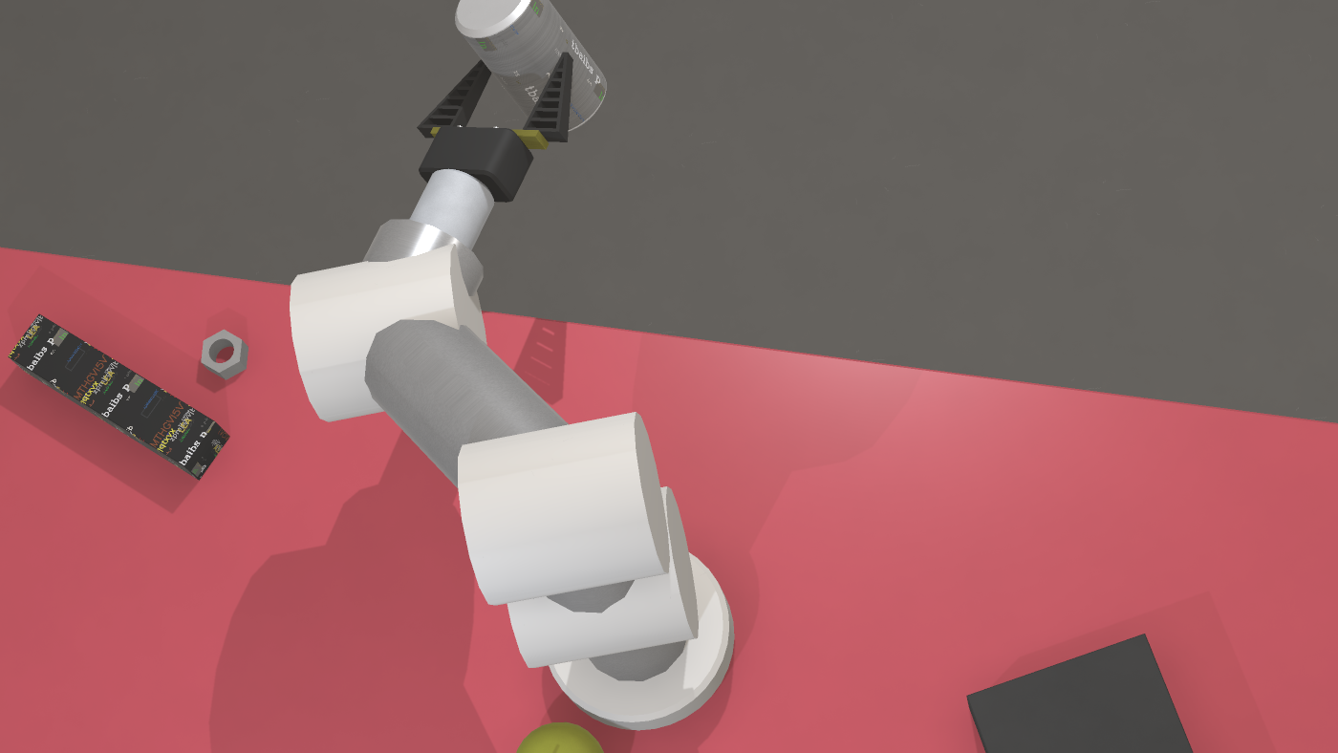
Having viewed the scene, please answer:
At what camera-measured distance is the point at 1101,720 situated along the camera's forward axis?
1703 millimetres

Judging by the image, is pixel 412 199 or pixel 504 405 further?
pixel 412 199

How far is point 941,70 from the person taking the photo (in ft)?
9.126

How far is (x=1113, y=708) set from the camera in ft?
5.593

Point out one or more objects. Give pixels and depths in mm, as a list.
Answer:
- box (119, 397): 1918 mm
- can (530, 52): 1780 mm

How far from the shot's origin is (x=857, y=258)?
2.717m

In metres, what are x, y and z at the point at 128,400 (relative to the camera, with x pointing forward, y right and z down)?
(1.916, -0.423, 0.019)

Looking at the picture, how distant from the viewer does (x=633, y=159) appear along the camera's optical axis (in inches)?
110.46

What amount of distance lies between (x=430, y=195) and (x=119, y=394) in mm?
345

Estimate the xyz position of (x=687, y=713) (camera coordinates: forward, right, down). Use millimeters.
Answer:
(1783, 14, 245)

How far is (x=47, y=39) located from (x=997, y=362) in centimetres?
123.3

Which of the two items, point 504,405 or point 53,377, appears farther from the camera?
point 53,377

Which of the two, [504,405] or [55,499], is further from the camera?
[55,499]

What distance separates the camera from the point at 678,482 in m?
1.858

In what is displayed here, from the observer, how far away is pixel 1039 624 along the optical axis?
177.5 centimetres

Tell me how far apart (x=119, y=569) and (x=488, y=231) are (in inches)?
38.39

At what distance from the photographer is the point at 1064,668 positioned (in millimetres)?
1720

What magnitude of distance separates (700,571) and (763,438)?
12.7 cm
